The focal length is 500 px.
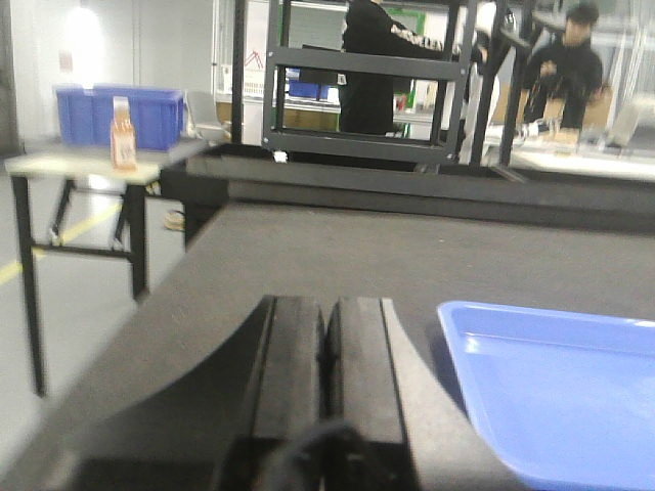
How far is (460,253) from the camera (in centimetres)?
80.1

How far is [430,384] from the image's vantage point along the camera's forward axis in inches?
3.45

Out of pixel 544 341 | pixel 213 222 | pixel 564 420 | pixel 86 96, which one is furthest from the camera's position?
pixel 86 96

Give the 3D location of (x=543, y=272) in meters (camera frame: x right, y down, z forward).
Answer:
(0.332, 0.072, 0.740)

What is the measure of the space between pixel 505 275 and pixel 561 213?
381mm

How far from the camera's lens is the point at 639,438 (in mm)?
387

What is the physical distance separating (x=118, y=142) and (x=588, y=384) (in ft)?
3.760

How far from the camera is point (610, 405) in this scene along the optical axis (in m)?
0.428

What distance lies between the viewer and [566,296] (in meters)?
0.660

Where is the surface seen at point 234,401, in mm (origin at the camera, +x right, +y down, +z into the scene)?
(-12, 26, 75)

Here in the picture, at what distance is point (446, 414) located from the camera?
79mm

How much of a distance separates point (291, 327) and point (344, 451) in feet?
0.103

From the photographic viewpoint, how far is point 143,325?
495 millimetres

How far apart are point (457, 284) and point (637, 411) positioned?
27.2cm

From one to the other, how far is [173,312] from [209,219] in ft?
1.931

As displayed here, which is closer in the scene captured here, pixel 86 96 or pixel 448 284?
pixel 448 284

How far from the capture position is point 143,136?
4.855 ft

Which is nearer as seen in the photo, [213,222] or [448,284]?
[448,284]

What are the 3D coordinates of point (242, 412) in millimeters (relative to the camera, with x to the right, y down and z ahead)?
(-10, 27, 72)

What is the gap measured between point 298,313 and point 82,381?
1.194ft

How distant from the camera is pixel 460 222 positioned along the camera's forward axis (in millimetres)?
997

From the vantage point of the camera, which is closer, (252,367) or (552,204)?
(252,367)

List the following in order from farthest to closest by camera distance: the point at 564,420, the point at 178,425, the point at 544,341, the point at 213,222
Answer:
the point at 213,222 → the point at 544,341 → the point at 564,420 → the point at 178,425
